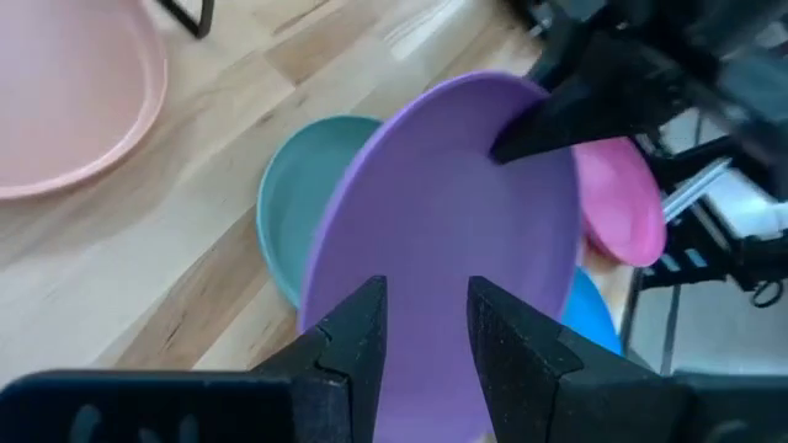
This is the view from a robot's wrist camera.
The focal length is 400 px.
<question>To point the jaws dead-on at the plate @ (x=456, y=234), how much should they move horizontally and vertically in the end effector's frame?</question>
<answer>2.2 cm right, then 2.3 cm down</answer>
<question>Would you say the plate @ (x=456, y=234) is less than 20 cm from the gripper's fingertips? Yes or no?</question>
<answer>yes</answer>
